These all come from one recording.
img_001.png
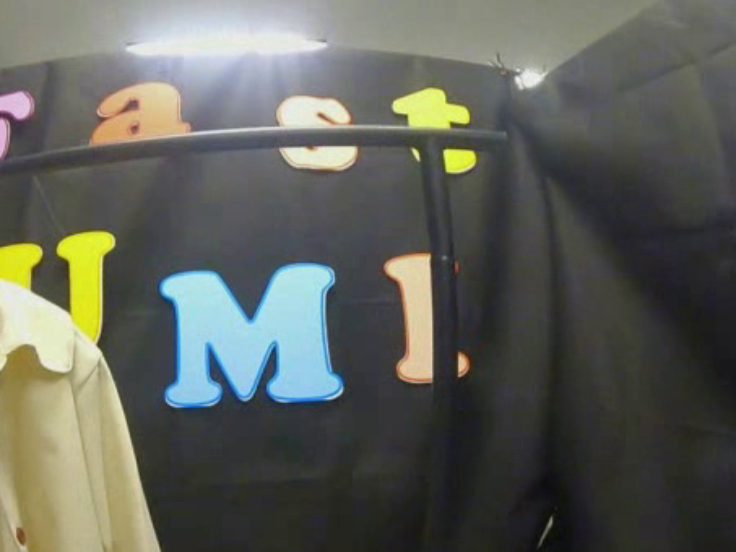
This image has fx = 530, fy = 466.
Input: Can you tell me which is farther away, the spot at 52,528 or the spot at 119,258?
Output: the spot at 119,258
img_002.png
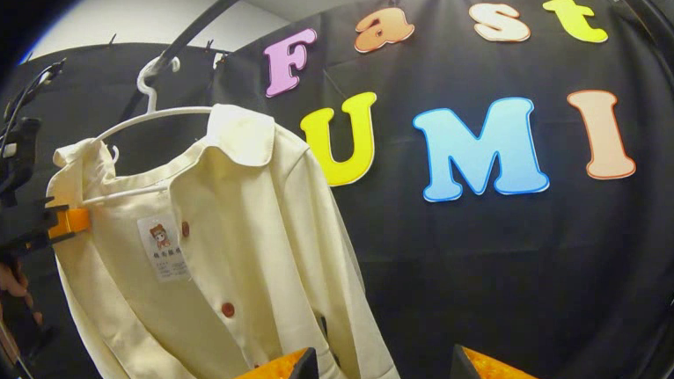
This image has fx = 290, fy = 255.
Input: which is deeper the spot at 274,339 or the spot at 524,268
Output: the spot at 524,268
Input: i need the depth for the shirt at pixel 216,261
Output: 23.3 cm
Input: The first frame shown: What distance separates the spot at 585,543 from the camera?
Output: 83.8 cm
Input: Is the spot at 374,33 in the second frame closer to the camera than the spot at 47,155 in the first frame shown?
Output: no
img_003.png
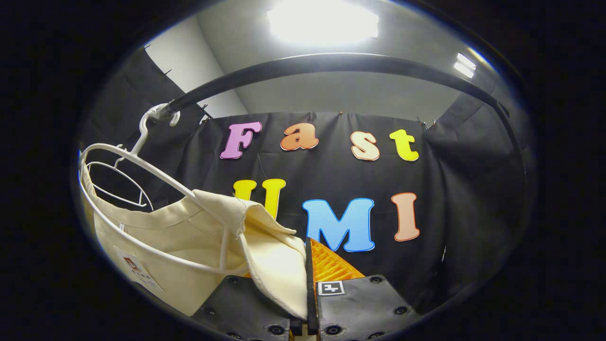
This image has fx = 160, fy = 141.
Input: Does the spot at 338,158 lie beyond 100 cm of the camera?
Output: no
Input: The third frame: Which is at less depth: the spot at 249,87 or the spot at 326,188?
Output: the spot at 326,188
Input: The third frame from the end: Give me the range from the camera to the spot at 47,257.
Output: 86.1 cm
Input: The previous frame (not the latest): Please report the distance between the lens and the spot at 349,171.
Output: 82.4 cm
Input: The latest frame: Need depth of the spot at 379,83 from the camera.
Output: 160.7 cm
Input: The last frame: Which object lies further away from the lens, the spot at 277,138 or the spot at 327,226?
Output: the spot at 277,138
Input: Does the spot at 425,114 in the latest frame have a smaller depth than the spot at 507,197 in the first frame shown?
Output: no
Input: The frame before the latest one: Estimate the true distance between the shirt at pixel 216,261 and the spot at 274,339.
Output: 11.2 cm
